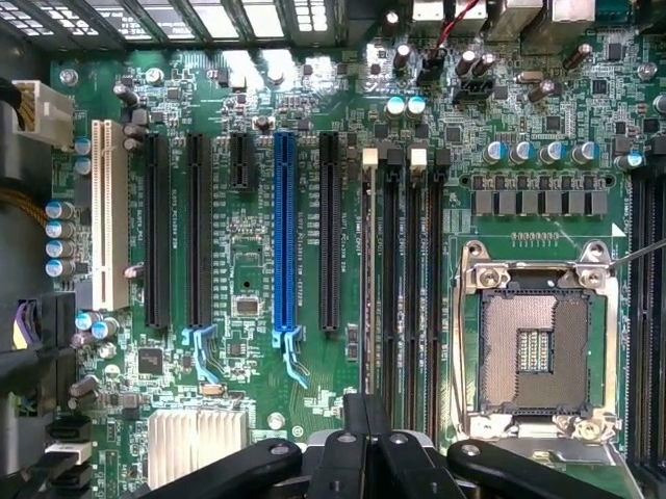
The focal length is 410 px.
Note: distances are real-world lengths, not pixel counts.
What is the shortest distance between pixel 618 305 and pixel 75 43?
0.28 meters

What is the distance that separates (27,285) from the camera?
0.19 metres

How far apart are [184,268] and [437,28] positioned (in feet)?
0.53

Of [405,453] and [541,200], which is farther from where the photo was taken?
[541,200]

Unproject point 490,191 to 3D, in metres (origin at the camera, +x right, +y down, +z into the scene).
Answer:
(0.072, -0.029, 0.186)

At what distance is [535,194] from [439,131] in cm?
5.2

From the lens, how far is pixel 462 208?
192mm

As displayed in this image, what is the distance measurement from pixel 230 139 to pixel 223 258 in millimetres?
55

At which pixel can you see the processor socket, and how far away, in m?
(534, 347), 0.190 m

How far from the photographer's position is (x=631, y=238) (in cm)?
18.9

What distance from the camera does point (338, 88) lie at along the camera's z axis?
0.19 meters

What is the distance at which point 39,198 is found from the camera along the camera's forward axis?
19.2 centimetres

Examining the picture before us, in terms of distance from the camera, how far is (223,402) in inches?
7.79

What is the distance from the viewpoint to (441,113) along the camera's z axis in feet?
0.63

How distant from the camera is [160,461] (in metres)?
0.19

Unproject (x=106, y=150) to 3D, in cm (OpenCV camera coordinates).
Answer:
(-10.1, -4.7, 18.1)

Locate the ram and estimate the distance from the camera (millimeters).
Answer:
[368,261], 183 millimeters

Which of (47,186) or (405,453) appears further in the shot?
(47,186)
